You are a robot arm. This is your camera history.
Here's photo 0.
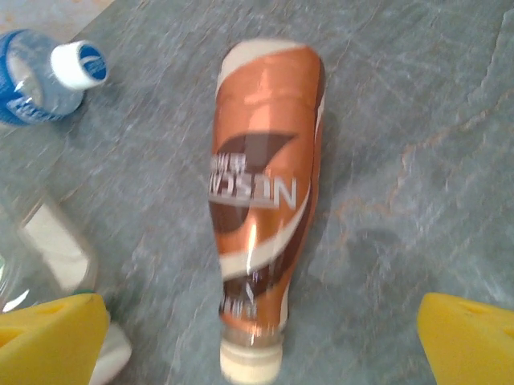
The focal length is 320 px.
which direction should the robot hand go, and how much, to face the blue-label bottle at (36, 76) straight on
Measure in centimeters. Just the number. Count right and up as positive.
[-15.5, +4.9]
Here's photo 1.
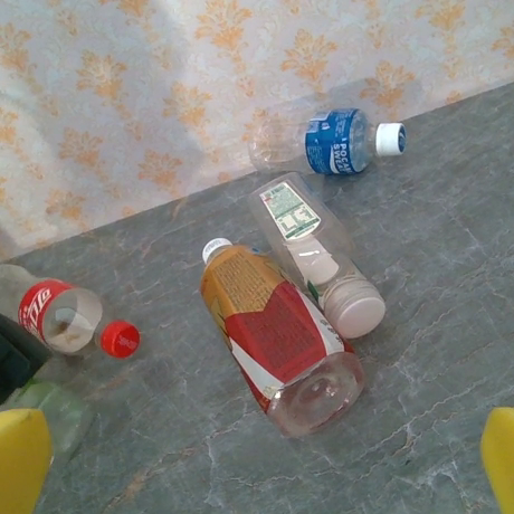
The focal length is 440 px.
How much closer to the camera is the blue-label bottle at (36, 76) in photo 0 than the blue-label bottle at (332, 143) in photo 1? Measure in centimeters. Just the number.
20.5
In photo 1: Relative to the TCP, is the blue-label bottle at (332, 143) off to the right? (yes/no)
Yes.
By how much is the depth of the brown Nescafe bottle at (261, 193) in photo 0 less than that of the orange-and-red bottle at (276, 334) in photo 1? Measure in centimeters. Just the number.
13.8
